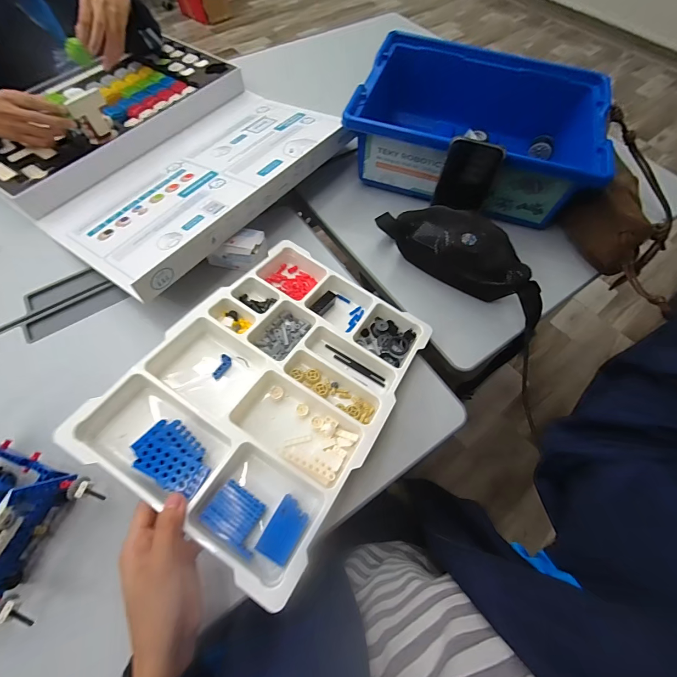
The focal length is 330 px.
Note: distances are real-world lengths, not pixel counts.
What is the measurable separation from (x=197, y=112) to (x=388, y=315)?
23.87 inches

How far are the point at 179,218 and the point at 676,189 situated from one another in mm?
937

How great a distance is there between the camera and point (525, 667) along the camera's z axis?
19.3 cm

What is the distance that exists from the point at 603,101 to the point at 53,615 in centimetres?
103.2

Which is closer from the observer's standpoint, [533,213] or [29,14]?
[533,213]

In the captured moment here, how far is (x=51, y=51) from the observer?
79.4 centimetres

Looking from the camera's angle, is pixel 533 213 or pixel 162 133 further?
pixel 162 133

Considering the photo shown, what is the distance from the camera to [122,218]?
0.571 metres

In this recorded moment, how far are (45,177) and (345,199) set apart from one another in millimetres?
531

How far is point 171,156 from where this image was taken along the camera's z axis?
69.8 cm

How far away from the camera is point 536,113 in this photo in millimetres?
624

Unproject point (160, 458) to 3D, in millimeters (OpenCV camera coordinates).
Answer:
(-177, 120, 333)

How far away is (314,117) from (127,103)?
0.395m

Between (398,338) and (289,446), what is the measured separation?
21.4cm

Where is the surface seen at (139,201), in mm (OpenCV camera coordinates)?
(-355, -246, 597)

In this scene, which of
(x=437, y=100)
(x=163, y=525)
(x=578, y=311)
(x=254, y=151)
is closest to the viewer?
(x=163, y=525)

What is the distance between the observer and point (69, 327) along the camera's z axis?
0.528 m

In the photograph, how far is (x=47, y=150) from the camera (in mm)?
620

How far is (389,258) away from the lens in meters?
0.580

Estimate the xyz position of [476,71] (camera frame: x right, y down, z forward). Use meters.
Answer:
(0.266, -0.514, 0.644)

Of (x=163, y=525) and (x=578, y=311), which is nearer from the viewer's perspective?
(x=163, y=525)

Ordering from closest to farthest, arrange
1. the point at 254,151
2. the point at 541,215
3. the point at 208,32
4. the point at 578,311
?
the point at 541,215 < the point at 254,151 < the point at 578,311 < the point at 208,32

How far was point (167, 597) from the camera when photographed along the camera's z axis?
277 mm
